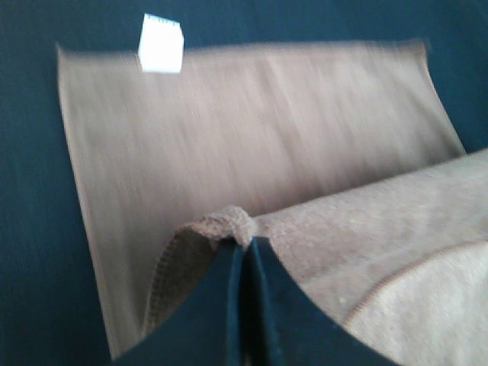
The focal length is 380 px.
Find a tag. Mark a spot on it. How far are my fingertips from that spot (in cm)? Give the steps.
Where the fingertips would meet: at (242, 265), depth ≈ 12.1 cm
Tag: at (161, 33), depth ≈ 28.3 cm
Forward = object depth - fingertip depth = 28.3 - 12.1 = 16.2 cm
Right of the fingertips ≈ -6.1 cm
Down from the fingertips ≈ -13.1 cm
Total distance = √(forward² + right² + down²) = √(16.2² + (-6.1)² + (-13.1)²) = 21.7 cm
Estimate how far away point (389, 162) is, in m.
0.312
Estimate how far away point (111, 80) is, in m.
0.256
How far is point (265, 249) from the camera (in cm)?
10.6
